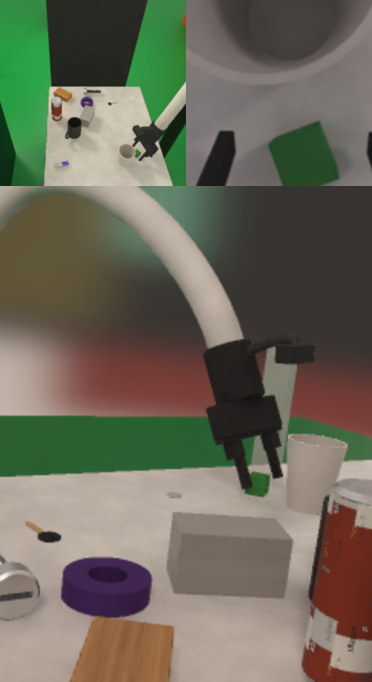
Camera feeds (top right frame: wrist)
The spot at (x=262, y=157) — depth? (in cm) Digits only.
18.0
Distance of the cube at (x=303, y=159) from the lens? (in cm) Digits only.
15.1
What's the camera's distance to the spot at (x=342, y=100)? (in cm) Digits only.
17.4
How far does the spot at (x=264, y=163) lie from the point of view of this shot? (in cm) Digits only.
18.0
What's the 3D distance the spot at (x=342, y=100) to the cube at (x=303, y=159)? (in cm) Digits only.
4.2
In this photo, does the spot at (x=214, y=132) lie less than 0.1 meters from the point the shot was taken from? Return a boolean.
false
